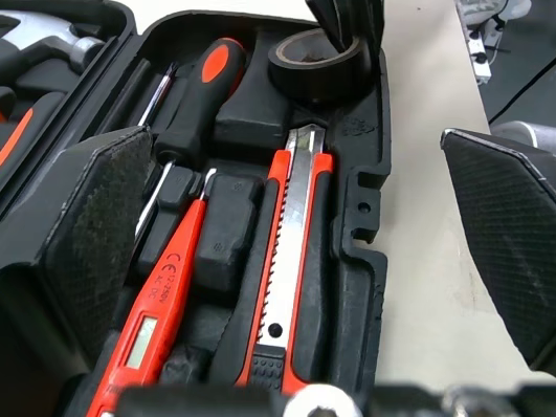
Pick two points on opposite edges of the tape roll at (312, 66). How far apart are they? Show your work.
True size: about 5.5 cm
Endpoints: (268, 66), (371, 66)
Size in pixels = 371 - 268 = 103 px
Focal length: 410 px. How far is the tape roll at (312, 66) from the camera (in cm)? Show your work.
Depth = focal length * true size / size in pixels = 410 * 5.5 / 103 = 21.9 cm
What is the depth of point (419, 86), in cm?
28.0
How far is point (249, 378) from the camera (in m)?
0.139
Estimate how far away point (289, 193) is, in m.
0.189
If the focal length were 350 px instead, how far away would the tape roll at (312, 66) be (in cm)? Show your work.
Depth = focal length * true size / size in pixels = 350 * 5.5 / 103 = 18.7 cm
